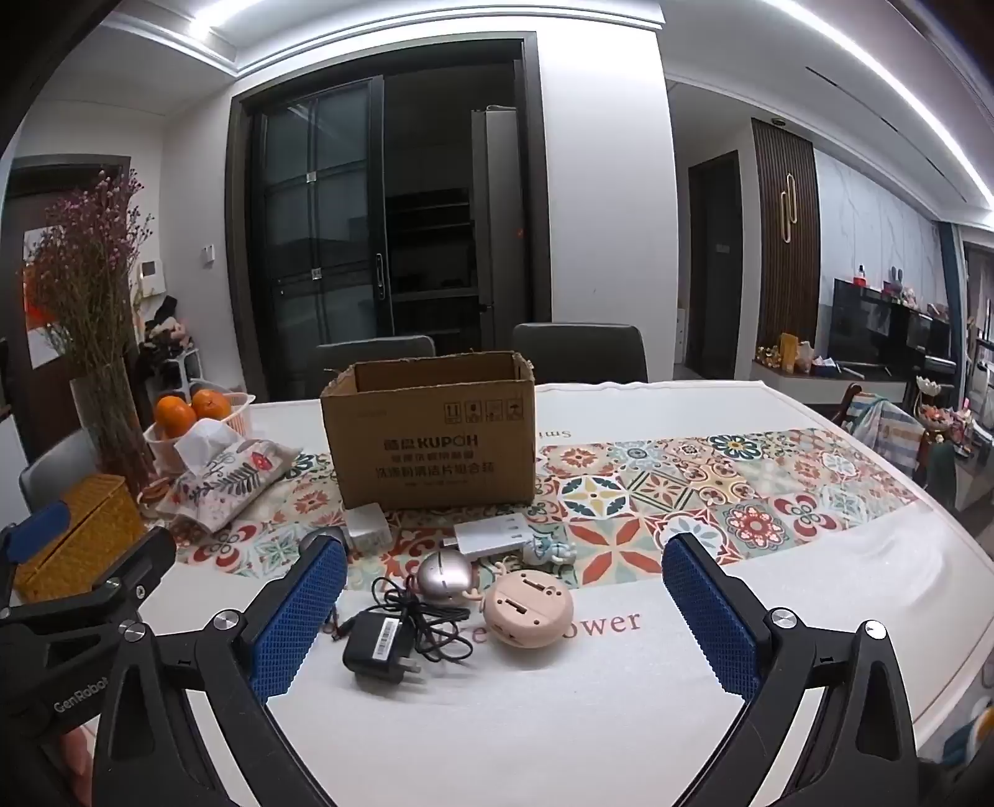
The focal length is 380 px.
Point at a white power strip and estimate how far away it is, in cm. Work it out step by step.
Location: (491, 537)
Edges: (457, 544), (532, 528)
Span in pixels = sqrt((532 - 457)^2 + (544 - 528)^2) = 77 px
Physical span ≈ 7.8 cm
Distance from the camera = focal length * physical span / span in pixels = 380 * 7.8 / 77 = 38.5 cm
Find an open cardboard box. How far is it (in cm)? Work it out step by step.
Location: (429, 441)
Edges: (326, 438), (535, 426)
Span in pixels = sqrt((535 - 326)^2 + (438 - 426)^2) = 209 px
Physical span ≈ 22.9 cm
Distance from the camera = focal length * physical span / span in pixels = 380 * 22.9 / 209 = 41.6 cm
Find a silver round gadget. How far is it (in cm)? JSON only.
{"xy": [445, 576], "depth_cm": 30.7}
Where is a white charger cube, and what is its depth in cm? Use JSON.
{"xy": [367, 525], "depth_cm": 38.2}
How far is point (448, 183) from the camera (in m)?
2.749
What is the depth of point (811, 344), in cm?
234.8
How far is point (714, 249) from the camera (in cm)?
282.7
